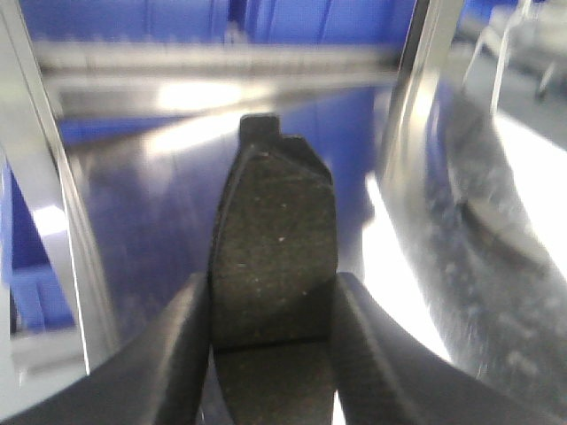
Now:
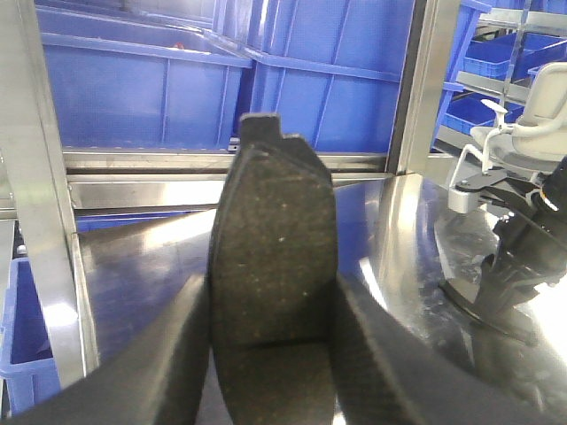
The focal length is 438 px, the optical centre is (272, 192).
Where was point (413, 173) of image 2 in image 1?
[429, 73]
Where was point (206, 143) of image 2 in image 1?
[199, 35]
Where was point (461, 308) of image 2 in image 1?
[471, 227]
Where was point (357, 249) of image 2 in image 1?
[362, 161]
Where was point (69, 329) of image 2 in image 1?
[61, 237]
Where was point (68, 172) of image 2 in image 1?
[42, 71]
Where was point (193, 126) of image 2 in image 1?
[183, 14]
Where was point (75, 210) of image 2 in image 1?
[56, 115]
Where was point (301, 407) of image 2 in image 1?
moved
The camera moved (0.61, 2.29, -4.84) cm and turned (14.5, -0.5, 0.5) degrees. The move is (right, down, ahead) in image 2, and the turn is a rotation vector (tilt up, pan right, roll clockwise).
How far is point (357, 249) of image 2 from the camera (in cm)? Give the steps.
In image 1: (362, 161)
Lens distortion: small
Corrected for the turn = (362, 161) rotated by (-14.5, 0.5, -0.5) degrees = (368, 272)
Shift in y = 272 - 249 = 23 px
Pixels from centre = 272 - 192 = 80 px
Depth = (focal length × move down - pixels from centre × move ahead) / shift = (438 × 2.29 - 80 × (-4.84)) / 23 = (1003.02 - (-387.2)) / 23 = 1390.22 / 23 = 60.4 cm
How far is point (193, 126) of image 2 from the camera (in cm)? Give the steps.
In image 1: (183, 14)
Lens distortion: small
Corrected for the turn = (183, 14) rotated by (-14.5, 0.5, -0.5) degrees = (192, 134)
Shift in y = 134 - 126 = 8 px, too small to triangulate
Depth ≈ 76.4 cm
